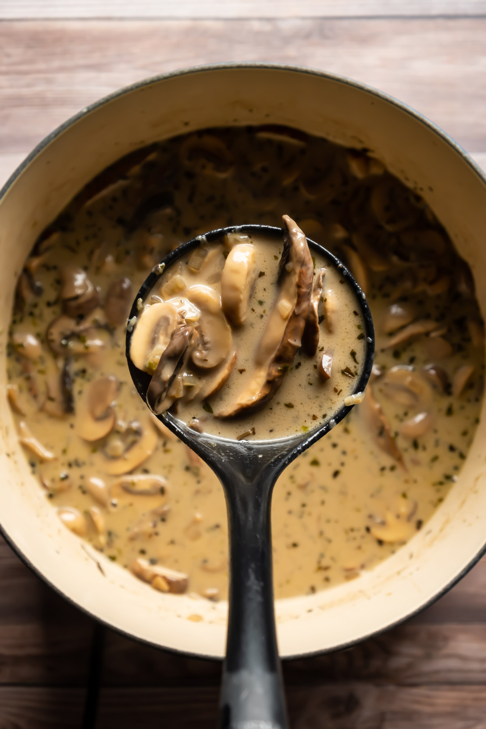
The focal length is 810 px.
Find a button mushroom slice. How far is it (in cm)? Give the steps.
Location: (279, 326)
Opposite edges: (254, 409), (302, 233)
Size in pixels = √((302 − 254)² + (409 − 233)²) = 182 px
Physical size ≈ 6.5 cm
Distance from the camera = focal length × physical size / size in pixels = 810 × 6.5 / 182 = 28.9 cm
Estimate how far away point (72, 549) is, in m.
0.36
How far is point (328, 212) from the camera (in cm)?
38.3
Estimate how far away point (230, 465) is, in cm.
28.9
